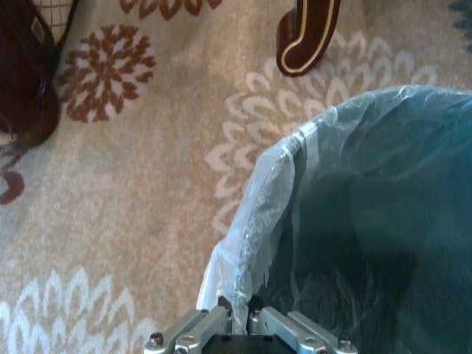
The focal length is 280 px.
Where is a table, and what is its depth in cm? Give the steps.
Position in the image: (305, 34)
Endpoints: (277, 32), (329, 40)
Span in pixels = √((329 − 277)² + (40 − 32)²) = 53 px
Real span ≈ 9.2 cm
Distance = focal length × real span / span in pixels = 280 × 9.2 / 53 = 48.6 cm
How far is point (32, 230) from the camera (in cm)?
48.4
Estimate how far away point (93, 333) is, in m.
0.411
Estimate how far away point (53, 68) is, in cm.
61.4
